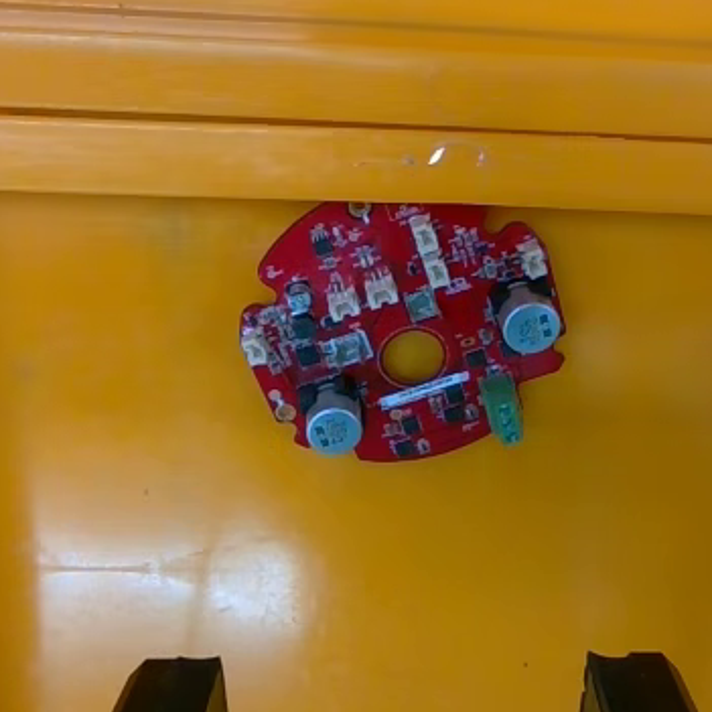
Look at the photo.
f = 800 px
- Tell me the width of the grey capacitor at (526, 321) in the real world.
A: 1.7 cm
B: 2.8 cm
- A: 1.7 cm
